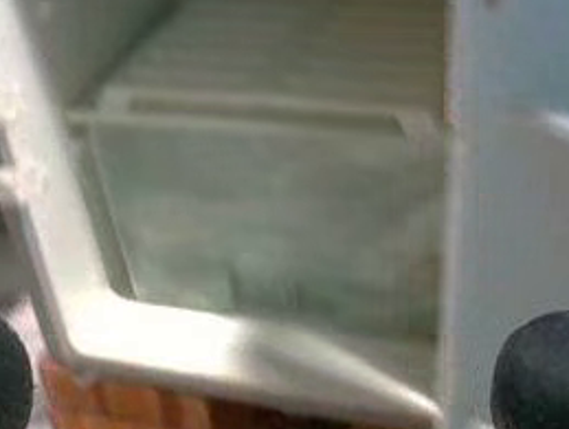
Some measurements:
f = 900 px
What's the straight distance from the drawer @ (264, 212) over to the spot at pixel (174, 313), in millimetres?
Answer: 160 mm.
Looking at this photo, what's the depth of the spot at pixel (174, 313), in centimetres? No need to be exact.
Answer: 91 cm.
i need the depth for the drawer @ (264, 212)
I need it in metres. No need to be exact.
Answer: 0.83 m.
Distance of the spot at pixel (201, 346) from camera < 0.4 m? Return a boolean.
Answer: False
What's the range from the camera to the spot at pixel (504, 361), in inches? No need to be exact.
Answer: 4 in.
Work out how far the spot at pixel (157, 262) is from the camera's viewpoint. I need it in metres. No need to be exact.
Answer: 0.89 m.
